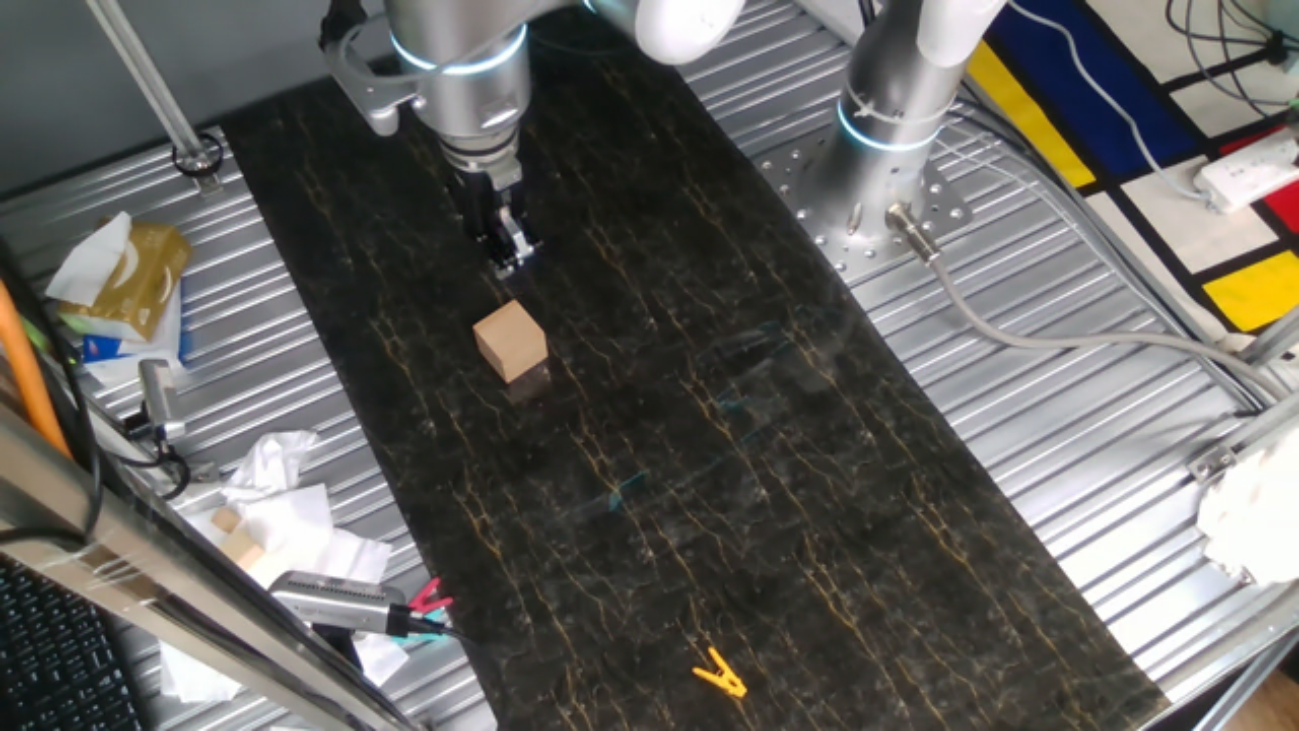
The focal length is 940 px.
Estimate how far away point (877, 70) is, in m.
1.00
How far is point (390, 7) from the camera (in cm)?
65.1
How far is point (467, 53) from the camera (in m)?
0.67
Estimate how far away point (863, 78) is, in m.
1.02
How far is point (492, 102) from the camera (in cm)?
71.9
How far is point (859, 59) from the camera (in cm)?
102.4
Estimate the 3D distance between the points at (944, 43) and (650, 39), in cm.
42.9
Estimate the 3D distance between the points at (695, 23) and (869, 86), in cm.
44.5
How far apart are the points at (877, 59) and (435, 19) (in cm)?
53.3
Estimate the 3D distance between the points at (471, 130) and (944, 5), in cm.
46.7
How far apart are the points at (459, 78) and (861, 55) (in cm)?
50.8
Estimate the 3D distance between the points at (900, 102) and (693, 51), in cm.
43.3
